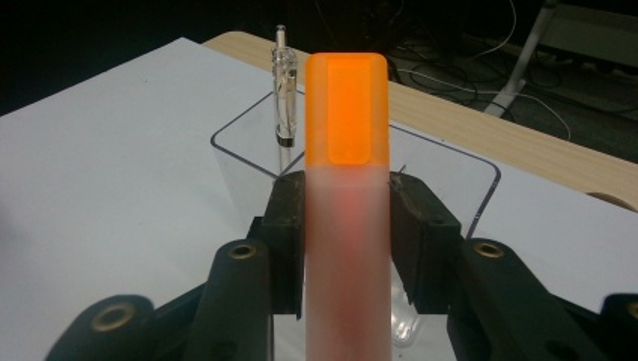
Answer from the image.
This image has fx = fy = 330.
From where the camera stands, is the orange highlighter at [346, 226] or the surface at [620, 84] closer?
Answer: orange highlighter at [346, 226]
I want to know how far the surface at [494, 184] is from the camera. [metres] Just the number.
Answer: 0.144
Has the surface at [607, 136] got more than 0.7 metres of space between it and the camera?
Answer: yep
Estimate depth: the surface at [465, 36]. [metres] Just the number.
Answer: 1.860
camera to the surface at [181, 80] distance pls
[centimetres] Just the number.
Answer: 39.9
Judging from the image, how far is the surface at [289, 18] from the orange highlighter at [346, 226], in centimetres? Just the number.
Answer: 166.6
